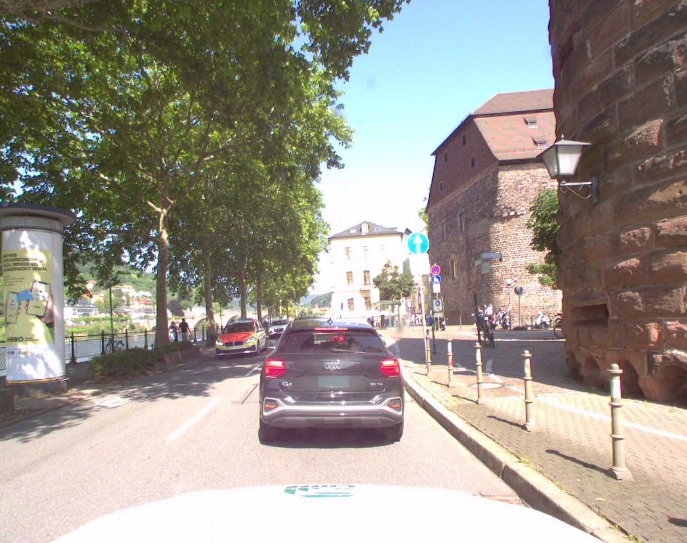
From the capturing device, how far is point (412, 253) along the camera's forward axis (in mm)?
11402

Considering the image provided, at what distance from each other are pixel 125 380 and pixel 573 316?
11240mm

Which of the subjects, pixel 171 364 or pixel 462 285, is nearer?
pixel 171 364

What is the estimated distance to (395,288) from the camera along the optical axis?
4342 centimetres

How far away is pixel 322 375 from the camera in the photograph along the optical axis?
4.96m

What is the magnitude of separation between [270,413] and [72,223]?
9013 millimetres

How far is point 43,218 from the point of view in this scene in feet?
32.6

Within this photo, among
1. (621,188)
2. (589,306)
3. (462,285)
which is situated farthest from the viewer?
(462,285)

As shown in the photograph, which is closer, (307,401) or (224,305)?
(307,401)

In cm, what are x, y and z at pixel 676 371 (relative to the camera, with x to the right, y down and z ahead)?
(435, 132, 600)

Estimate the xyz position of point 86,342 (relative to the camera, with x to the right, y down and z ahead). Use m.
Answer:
(-11.03, 2.97, 17.76)

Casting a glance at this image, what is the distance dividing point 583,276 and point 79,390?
11.2m

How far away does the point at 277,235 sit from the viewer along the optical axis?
31792mm

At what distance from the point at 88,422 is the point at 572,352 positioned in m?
8.39

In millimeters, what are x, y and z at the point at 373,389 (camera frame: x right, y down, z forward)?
(323, 1338, 4948)

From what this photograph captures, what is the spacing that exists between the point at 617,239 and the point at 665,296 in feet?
3.54

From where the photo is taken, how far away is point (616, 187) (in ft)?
21.8

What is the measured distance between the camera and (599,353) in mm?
6912

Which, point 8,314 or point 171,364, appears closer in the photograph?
point 8,314

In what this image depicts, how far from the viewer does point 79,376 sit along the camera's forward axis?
42.1 ft

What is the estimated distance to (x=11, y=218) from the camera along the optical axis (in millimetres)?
9518

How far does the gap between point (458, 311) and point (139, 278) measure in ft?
108

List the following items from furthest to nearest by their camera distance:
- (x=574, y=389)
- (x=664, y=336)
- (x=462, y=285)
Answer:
(x=462, y=285) → (x=574, y=389) → (x=664, y=336)
